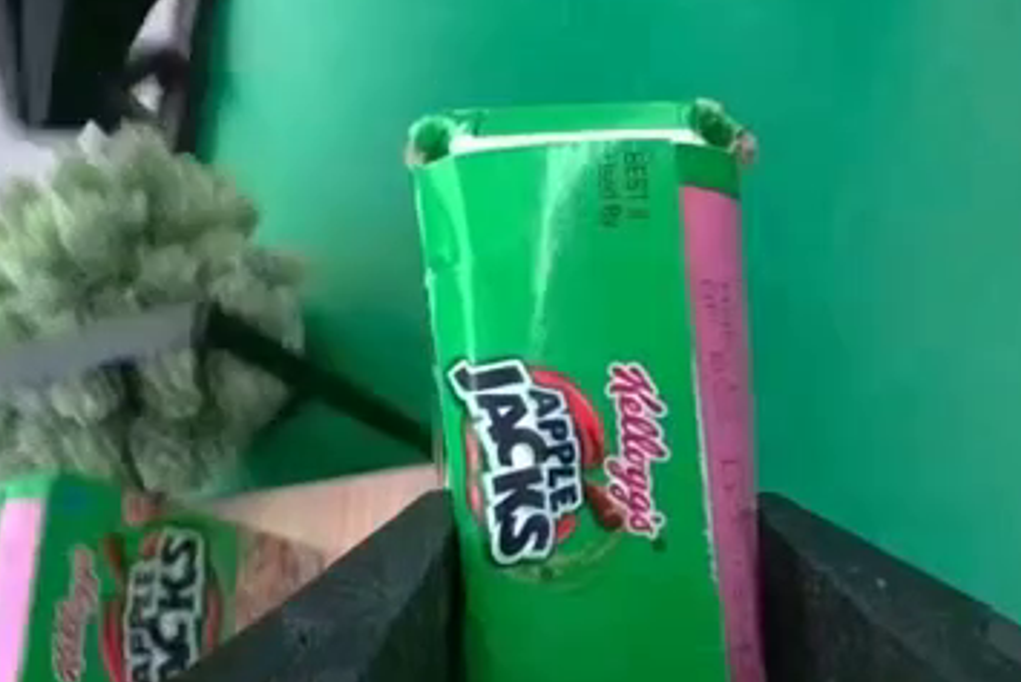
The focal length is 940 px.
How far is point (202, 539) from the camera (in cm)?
28.8
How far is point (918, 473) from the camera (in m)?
0.308
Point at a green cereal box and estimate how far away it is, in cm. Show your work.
Location: (579, 199)
Endpoints: (449, 478), (750, 459)
Size in the image = sqrt((750 - 449)^2 + (478 - 459)^2) = 302 px
Actual size ≈ 3.0 cm
Depth = focal length * actual size / size in the image = 940 * 3.0 / 302 = 9.3 cm
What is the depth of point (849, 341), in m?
0.333
